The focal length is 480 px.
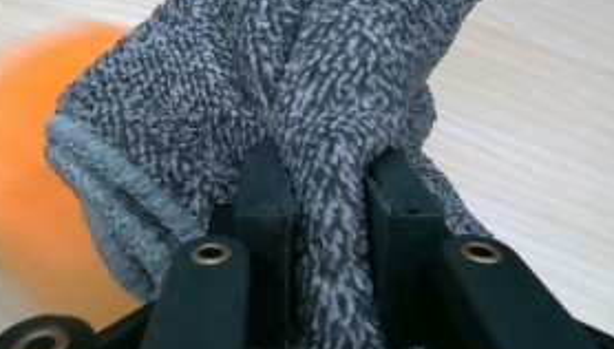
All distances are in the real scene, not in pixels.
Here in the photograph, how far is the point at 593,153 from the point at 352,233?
313 mm

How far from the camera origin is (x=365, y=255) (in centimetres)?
8.3

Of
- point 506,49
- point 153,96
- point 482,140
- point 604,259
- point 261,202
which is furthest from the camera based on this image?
point 506,49

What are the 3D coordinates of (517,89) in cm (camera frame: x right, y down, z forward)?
(15.3, -6.2, 35.6)

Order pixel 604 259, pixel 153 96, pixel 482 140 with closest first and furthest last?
pixel 153 96
pixel 604 259
pixel 482 140

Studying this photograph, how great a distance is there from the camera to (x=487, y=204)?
0.996 feet

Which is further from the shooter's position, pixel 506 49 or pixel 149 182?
pixel 506 49

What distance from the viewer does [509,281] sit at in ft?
0.217

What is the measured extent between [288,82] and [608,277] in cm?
27.3

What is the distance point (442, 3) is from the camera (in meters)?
0.103

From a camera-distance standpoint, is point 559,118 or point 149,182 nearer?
point 149,182

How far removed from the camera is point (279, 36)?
0.104 meters

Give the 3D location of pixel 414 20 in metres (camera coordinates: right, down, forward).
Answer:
(0.022, -0.031, 0.097)

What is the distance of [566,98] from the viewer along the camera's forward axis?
0.358 metres

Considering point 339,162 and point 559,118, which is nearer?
point 339,162

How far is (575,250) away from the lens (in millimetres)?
295

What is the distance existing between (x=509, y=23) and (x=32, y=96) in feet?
1.183

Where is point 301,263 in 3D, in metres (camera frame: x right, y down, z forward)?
(-0.001, 0.015, 0.083)

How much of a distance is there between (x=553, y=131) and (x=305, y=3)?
28.8 centimetres

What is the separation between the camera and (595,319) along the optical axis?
276mm

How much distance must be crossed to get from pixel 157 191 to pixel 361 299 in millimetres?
44

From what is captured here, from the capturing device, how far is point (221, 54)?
107 millimetres

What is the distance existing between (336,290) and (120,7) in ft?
1.109
